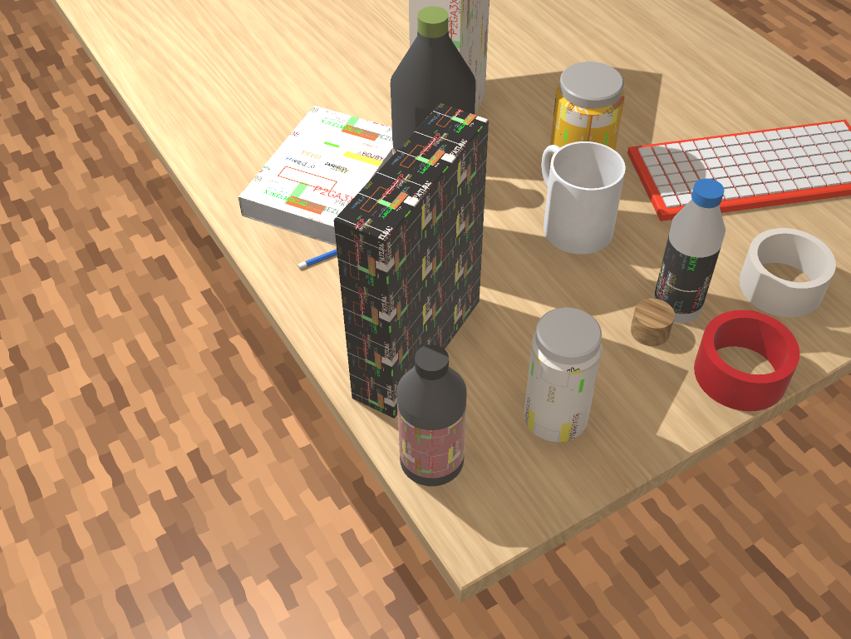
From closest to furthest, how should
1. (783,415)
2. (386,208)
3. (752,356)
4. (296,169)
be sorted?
(386,208) → (752,356) → (296,169) → (783,415)

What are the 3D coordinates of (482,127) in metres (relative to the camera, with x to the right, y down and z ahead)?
(0.053, -0.180, 0.950)

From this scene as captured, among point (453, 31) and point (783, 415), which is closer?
point (453, 31)

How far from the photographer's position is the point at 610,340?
111.4cm

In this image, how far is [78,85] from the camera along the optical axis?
258.9 centimetres

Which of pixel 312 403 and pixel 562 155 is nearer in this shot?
pixel 562 155

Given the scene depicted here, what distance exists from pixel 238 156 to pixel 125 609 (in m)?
0.806

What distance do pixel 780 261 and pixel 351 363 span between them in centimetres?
53.2

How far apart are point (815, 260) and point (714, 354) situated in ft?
0.701

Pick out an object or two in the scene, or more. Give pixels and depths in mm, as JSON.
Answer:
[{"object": "box", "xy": [412, 252], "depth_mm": 915}, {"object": "mug", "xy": [581, 208], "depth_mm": 1147}]

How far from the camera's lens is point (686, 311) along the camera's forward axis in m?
1.116

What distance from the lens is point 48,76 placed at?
2.615 m

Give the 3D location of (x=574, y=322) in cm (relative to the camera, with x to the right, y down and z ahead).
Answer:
(13.9, 0.3, 94.6)

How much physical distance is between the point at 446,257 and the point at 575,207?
0.221 metres

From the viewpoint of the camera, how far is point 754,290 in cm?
113.6

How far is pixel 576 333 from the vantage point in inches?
36.90

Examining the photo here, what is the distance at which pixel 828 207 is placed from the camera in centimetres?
125.1

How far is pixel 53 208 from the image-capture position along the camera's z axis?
2.288 meters
